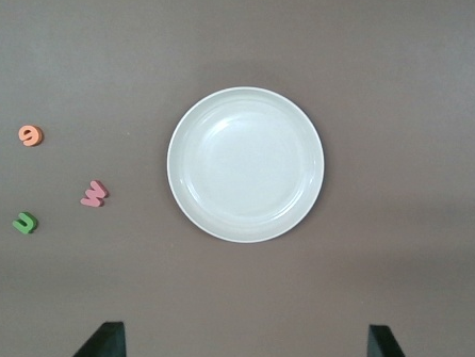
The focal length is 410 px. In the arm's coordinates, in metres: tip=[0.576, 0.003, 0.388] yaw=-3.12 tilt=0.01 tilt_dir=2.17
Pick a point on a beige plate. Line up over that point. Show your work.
Beige plate: pixel (246, 164)
Spot straight below the gripper: (264, 192)
Error right in the picture ≈ -0.024 m
Error up in the picture ≈ 0.038 m
Picture right, in the arm's axes = (cos(yaw), sin(yaw)) = (cos(-3.12), sin(-3.12)) = (-1.000, -0.022)
Picture up, in the arm's axes = (-sin(yaw), cos(yaw)) = (0.022, -1.000)
Move = error right × picture right + error up × picture up = -0.024 × (-1.000, -0.022) + 0.038 × (0.022, -1.000) = (0.025, -0.037) m
New position = tip + move = (0.576, 0.003) + (0.025, -0.037) = (0.601, -0.034) m
Distance to move = √(0.025² + (-0.037)²) = 0.045 m
Lined up before moving (within 0.02 m)? 0.045 ≥ 0.02, so no
